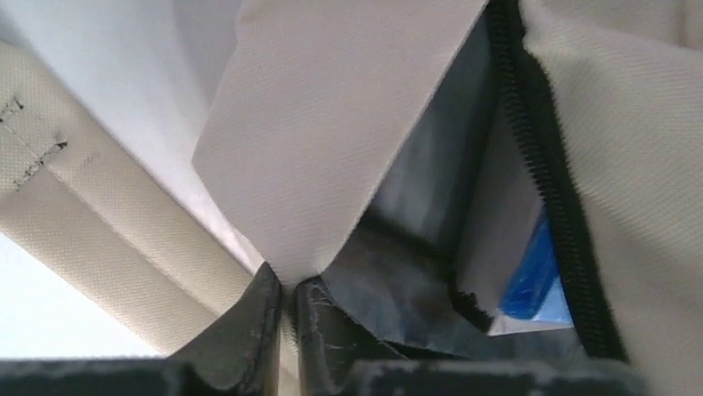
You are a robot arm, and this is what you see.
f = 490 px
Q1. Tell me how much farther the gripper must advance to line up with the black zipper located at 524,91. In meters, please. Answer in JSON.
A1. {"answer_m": 0.021}

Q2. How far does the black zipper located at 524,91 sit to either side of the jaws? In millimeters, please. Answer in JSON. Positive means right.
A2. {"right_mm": 60}

